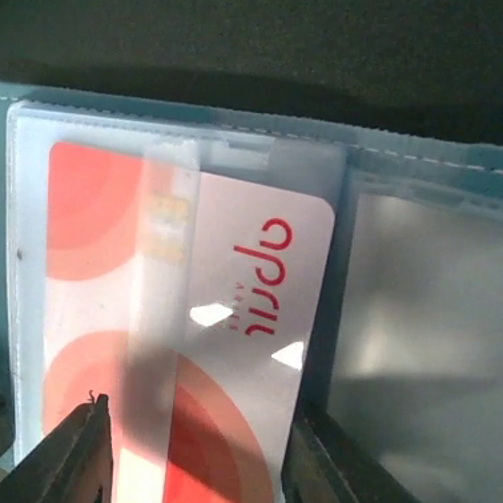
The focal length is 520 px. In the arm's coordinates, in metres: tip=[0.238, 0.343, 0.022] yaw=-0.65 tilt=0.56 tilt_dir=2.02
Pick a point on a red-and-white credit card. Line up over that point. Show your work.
Red-and-white credit card: pixel (208, 325)
Where the gripper would land: (196, 429)
Error right in the picture ≈ 0.004 m
Error up in the picture ≈ 0.022 m
Picture right, in the arm's axes = (cos(yaw), sin(yaw)) = (cos(-0.65), sin(-0.65)) = (0.796, -0.605)
Picture up, in the arm's axes = (-sin(yaw), cos(yaw)) = (0.605, 0.796)
Move = error right · picture right + error up · picture up = 0.004 · (0.796, -0.605) + 0.022 · (0.605, 0.796) = (0.016, 0.015) m
New position = tip + move = (0.238, 0.343) + (0.016, 0.015) = (0.254, 0.358) m
Length of the move = √(0.016² + 0.015²) = 0.022 m
Lined up already (within 0.02 m)? 0.022 ≥ 0.02, so no
